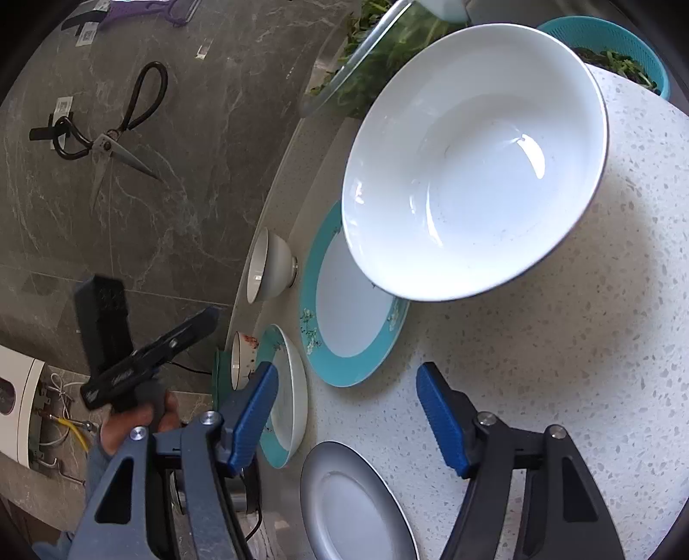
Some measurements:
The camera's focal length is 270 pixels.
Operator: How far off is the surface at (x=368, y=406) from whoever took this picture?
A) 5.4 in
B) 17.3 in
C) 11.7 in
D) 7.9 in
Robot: D
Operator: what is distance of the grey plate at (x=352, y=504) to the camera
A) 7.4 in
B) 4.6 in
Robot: A
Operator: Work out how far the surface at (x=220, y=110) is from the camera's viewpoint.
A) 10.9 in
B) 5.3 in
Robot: A
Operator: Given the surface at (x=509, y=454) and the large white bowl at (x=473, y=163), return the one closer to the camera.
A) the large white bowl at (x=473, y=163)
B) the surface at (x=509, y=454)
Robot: B
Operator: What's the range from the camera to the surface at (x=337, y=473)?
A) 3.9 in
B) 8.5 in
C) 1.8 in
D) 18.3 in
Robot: B
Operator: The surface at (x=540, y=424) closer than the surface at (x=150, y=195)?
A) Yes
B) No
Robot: A
